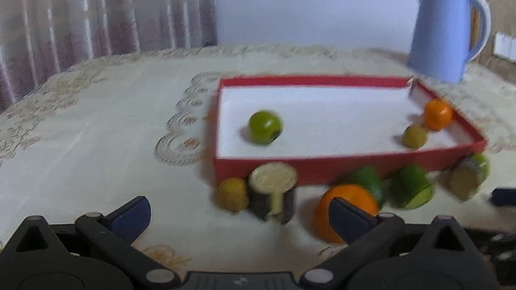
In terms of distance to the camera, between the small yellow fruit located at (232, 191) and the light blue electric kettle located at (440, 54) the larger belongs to the light blue electric kettle.
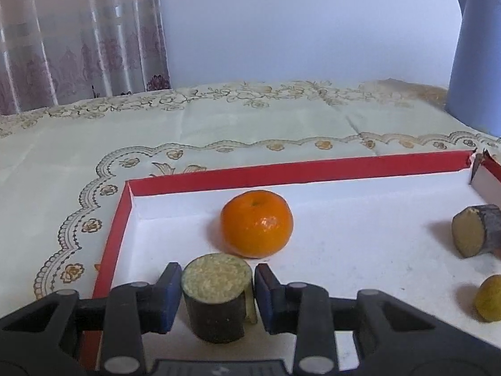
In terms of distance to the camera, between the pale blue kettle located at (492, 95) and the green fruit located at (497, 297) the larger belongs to the pale blue kettle.
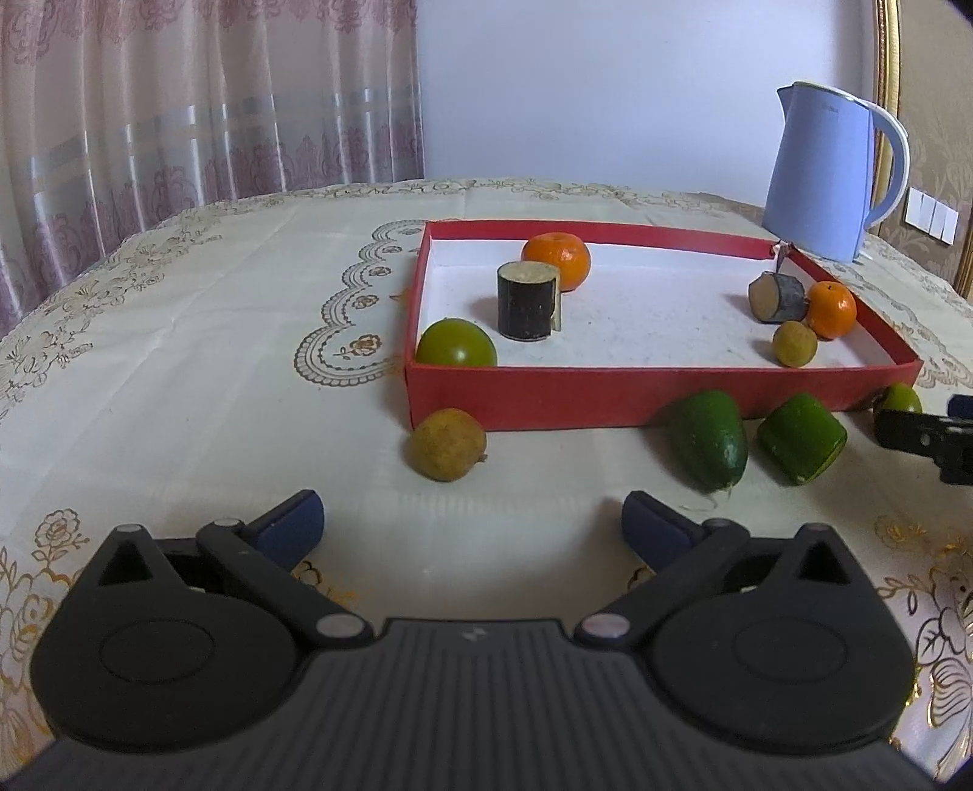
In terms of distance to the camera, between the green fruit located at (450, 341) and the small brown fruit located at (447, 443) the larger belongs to the green fruit.
